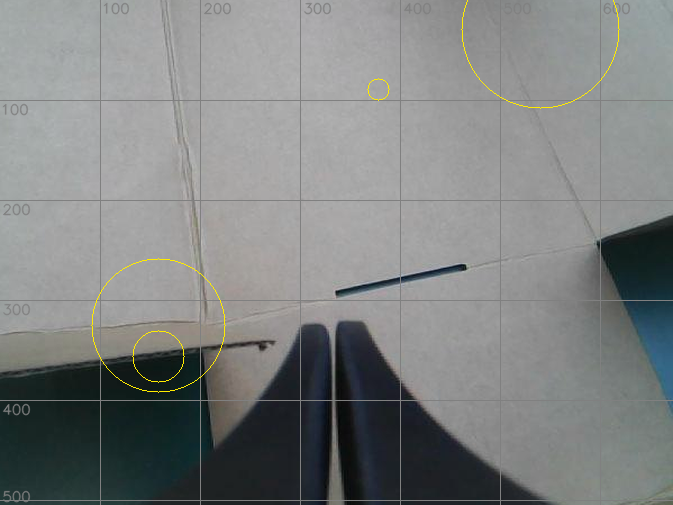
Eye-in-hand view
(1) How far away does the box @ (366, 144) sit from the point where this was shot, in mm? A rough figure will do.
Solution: 270mm.
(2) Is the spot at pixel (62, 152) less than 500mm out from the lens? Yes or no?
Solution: Yes.
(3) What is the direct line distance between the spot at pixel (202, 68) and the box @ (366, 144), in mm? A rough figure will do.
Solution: 95mm.
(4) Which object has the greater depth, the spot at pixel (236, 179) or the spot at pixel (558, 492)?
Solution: The spot at pixel (236, 179).
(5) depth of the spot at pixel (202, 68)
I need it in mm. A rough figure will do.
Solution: 283mm.
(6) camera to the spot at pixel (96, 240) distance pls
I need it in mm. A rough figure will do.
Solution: 247mm.
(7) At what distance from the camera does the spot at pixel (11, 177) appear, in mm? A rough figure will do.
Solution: 256mm.
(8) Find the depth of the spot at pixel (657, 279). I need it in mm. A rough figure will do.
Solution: 251mm.
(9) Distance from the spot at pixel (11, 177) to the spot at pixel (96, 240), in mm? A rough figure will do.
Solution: 53mm.
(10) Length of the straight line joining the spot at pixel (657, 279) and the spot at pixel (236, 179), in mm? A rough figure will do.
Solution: 195mm.
